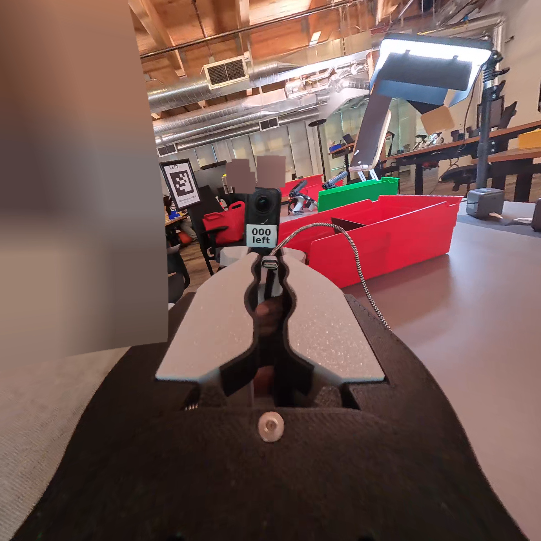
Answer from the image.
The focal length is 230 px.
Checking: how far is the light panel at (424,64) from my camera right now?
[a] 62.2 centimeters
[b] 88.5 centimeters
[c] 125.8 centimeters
a
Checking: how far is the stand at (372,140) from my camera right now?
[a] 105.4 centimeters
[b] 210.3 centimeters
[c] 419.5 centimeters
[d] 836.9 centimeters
a
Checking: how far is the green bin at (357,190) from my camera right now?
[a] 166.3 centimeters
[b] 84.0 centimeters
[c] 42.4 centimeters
b
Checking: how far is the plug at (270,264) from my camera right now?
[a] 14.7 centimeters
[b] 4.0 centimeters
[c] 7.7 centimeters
a
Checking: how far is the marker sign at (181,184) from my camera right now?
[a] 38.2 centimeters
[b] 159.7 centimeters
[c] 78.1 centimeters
b
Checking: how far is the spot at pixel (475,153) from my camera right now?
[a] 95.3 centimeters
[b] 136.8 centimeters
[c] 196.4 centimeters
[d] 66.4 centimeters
c
